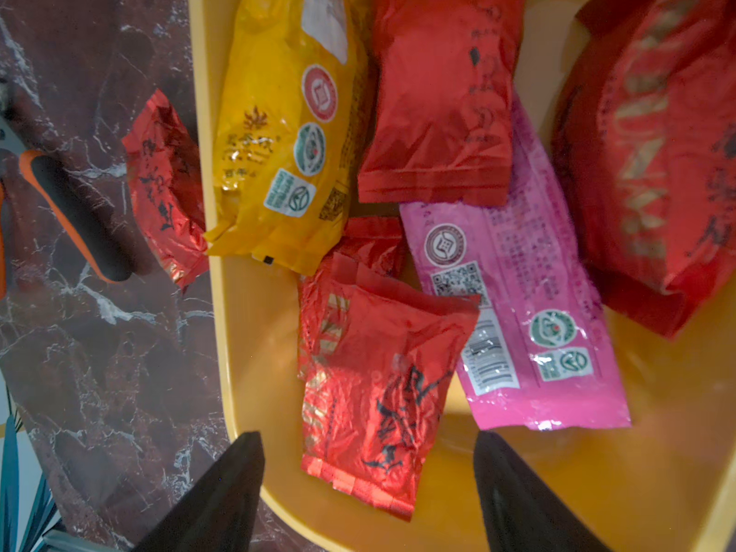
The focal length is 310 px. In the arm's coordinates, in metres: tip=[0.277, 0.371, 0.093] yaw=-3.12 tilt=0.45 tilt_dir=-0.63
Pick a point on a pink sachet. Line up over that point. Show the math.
Pink sachet: at (539, 373)
Spot straight below the gripper: (386, 411)
Error right in the image ~ 0.050 m
Error up in the image ~ 0.012 m
Image right, in the arm's axes = (cos(yaw), sin(yaw)) = (cos(-3.12), sin(-3.12)) = (-1.000, -0.022)
Image up, in the arm's axes = (-sin(yaw), cos(yaw)) = (0.022, -1.000)
Move = error right * image right + error up * image up = 0.050 * (-1.000, -0.022) + 0.012 * (0.022, -1.000) = (-0.050, -0.013) m
Target = tip + move = (0.277, 0.371) + (-0.050, -0.013) = (0.227, 0.358) m
Distance to move = sqrt((-0.050)**2 + (-0.013)**2) = 0.052 m
Lined up before moving (within 0.02 m)? 0.052 >= 0.02, so no
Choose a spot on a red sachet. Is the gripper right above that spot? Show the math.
Red sachet: at (394, 335)
Spot straight below the gripper: (386, 411)
Error right in the image ~ 0.002 m
Error up in the image ~ 0.026 m
Image right, in the arm's axes = (cos(yaw), sin(yaw)) = (cos(-3.12), sin(-3.12)) = (-1.000, -0.022)
Image up, in the arm's axes = (-sin(yaw), cos(yaw)) = (0.022, -1.000)
Move = error right * image right + error up * image up = 0.002 * (-1.000, -0.022) + 0.026 * (0.022, -1.000) = (-0.001, -0.026) m
Target = tip + move = (0.277, 0.371) + (-0.001, -0.026) = (0.276, 0.345) m
Distance to move = sqrt((-0.001)**2 + (-0.026)**2) = 0.026 m
Lined up (within 0.02 m)? 0.026 >= 0.02, so no
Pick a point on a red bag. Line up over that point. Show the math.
Red bag: at (446, 41)
Spot straight below the gripper: (386, 411)
Error right in the image ~ 0.013 m
Error up in the image ~ 0.115 m
Image right, in the arm's axes = (cos(yaw), sin(yaw)) = (cos(-3.12), sin(-3.12)) = (-1.000, -0.022)
Image up, in the arm's axes = (-sin(yaw), cos(yaw)) = (0.022, -1.000)
Move = error right * image right + error up * image up = 0.013 * (-1.000, -0.022) + 0.115 * (0.022, -1.000) = (-0.010, -0.115) m
Target = tip + move = (0.277, 0.371) + (-0.010, -0.115) = (0.267, 0.256) m
Distance to move = sqrt((-0.010)**2 + (-0.115)**2) = 0.115 m
Lined up before moving (within 0.02 m)? 0.115 >= 0.02, so no
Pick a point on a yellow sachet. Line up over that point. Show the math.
Yellow sachet: at (298, 88)
Spot straight below the gripper: (386, 411)
Error right in the image ~ -0.026 m
Error up in the image ~ 0.099 m
Image right, in the arm's axes = (cos(yaw), sin(yaw)) = (cos(-3.12), sin(-3.12)) = (-1.000, -0.022)
Image up, in the arm's axes = (-sin(yaw), cos(yaw)) = (0.022, -1.000)
Move = error right * image right + error up * image up = -0.026 * (-1.000, -0.022) + 0.099 * (0.022, -1.000) = (0.028, -0.098) m
Target = tip + move = (0.277, 0.371) + (0.028, -0.098) = (0.305, 0.273) m
Distance to move = sqrt(0.028**2 + (-0.098)**2) = 0.102 m
Lined up before moving (within 0.02 m)? 0.102 >= 0.02, so no
